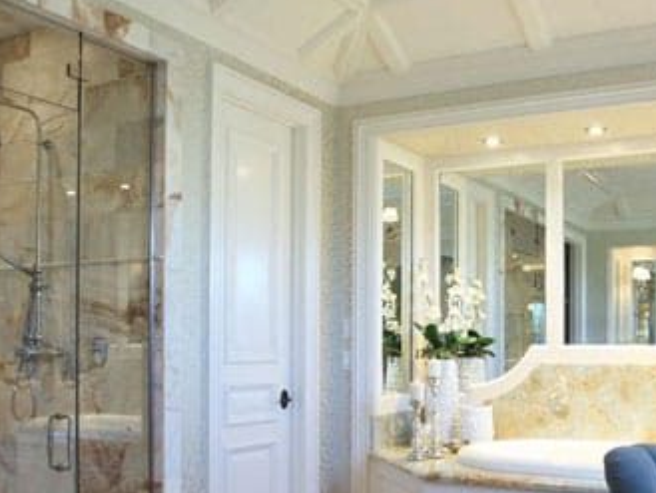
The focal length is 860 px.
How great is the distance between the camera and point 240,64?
434 centimetres

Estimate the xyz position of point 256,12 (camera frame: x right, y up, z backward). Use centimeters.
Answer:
(-31, 106, -424)

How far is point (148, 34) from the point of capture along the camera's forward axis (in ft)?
12.7

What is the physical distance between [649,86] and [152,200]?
7.73 ft

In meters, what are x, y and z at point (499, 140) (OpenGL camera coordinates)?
(0.99, 0.59, -4.94)

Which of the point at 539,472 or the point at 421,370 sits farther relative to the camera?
the point at 421,370

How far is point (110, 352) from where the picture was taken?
379 centimetres

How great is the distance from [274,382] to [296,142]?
1.29 metres

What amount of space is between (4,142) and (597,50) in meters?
2.71

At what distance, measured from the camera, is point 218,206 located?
413 cm

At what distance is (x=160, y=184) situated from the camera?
12.6ft

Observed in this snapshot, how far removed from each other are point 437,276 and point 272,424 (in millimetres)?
1443

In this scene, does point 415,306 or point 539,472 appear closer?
point 539,472

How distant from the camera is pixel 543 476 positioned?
376 cm

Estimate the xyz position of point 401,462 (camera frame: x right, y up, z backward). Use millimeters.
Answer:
(383, -1112, -4317)

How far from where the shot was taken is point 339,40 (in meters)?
4.70

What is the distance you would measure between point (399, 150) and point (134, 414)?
89.3 inches

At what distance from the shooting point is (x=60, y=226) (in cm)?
385

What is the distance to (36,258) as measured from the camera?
12.7 feet

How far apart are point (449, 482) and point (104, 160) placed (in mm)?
2084

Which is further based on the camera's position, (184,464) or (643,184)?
(643,184)
